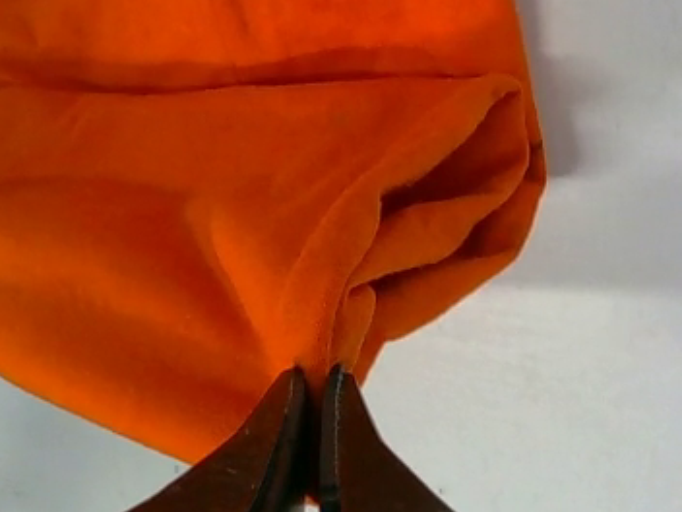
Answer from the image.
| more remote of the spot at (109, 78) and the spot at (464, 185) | The spot at (109, 78). |
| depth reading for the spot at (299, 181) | 186 mm. |
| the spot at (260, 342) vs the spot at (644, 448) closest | The spot at (260, 342). |
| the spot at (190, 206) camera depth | 194 mm. |
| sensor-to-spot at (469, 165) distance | 198 mm. |
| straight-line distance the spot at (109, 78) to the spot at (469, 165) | 130 mm. |
